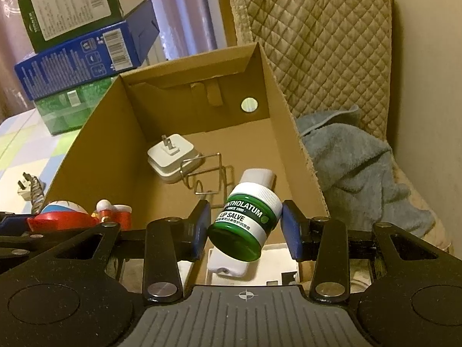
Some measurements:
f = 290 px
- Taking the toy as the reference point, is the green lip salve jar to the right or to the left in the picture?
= right
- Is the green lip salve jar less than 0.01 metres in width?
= No
